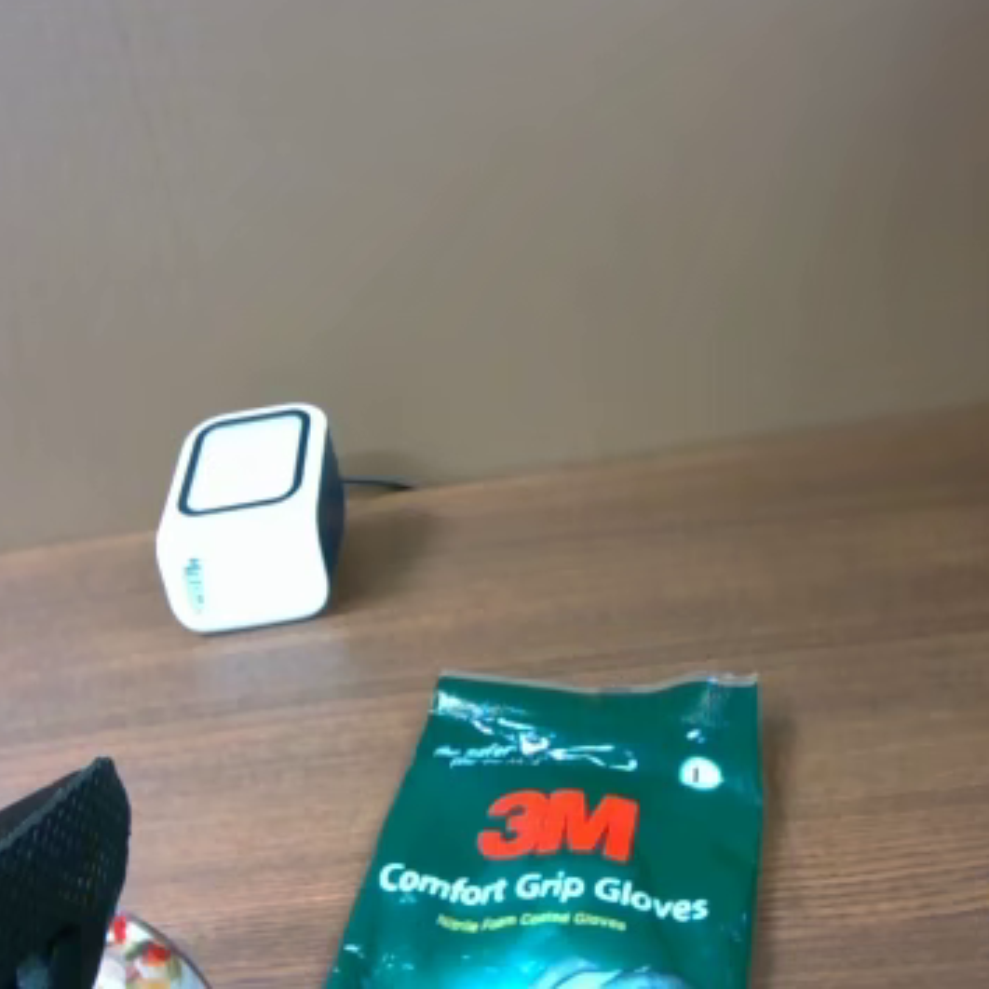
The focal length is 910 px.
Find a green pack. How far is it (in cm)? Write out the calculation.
Position in the image: (562, 875)
Edges: (381, 832), (758, 832)
Apparent size = 758 - 381 = 377 px
True size: about 13.4 cm
Distance from the camera = focal length * true size / apparent size = 910 * 13.4 / 377 = 32.3 cm
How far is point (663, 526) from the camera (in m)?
0.540
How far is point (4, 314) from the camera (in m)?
0.583
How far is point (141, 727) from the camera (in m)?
0.437
